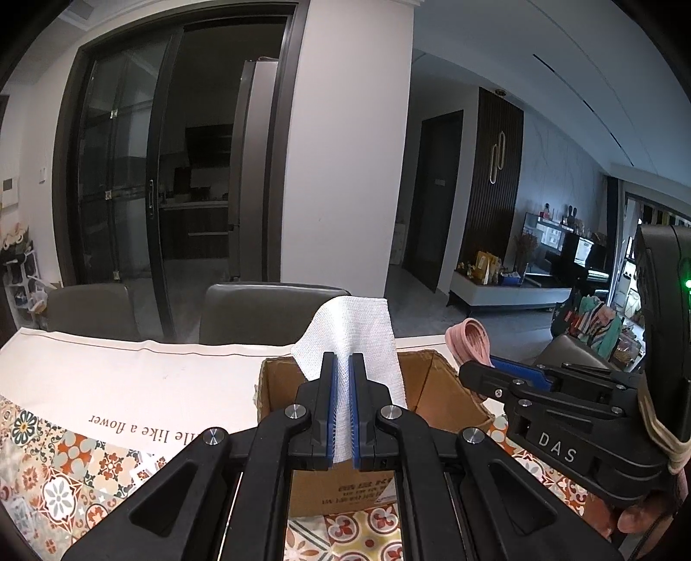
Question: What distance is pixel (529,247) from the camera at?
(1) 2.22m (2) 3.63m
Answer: (1) 2.22m

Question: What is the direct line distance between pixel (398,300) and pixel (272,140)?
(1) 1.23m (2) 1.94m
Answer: (2) 1.94m

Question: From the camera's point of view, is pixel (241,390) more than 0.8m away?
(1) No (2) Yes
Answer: (1) No

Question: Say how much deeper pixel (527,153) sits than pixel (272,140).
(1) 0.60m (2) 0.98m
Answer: (2) 0.98m

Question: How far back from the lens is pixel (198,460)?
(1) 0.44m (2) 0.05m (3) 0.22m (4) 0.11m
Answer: (2) 0.05m

